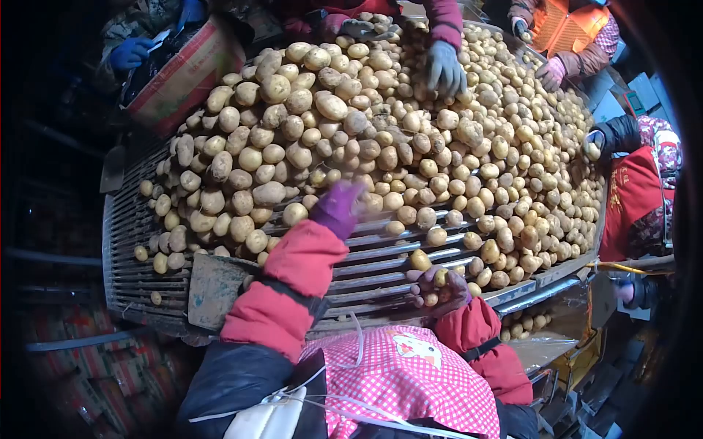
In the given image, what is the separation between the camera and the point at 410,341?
26.2 cm

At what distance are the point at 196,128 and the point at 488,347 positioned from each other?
84.5 cm

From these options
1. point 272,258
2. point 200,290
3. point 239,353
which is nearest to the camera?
point 239,353

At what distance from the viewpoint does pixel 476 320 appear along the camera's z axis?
0.324 metres

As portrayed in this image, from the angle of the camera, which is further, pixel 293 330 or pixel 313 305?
pixel 313 305

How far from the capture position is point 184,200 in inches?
20.81

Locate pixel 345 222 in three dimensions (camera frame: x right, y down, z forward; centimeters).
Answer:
(-0.3, -0.3, 39.9)

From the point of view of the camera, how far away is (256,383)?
0.189 m

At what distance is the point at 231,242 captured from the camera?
1.775 feet

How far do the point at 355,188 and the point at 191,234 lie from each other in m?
0.496

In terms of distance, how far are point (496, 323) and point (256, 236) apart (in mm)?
519

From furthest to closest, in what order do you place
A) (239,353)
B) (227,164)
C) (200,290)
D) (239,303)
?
(200,290), (227,164), (239,303), (239,353)

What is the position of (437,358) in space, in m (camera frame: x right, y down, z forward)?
(0.106, 0.160, 0.218)

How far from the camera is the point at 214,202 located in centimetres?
46.5

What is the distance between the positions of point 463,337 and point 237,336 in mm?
363

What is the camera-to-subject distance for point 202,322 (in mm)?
435

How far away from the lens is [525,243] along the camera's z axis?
39.7 cm

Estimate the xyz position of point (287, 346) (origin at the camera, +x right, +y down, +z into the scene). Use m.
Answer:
(-0.089, 0.181, 0.291)

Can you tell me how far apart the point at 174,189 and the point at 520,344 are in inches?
48.46

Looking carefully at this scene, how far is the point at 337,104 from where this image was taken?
415mm

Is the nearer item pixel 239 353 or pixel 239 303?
pixel 239 353

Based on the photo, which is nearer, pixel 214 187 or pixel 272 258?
pixel 272 258

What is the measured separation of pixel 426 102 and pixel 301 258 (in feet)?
1.649
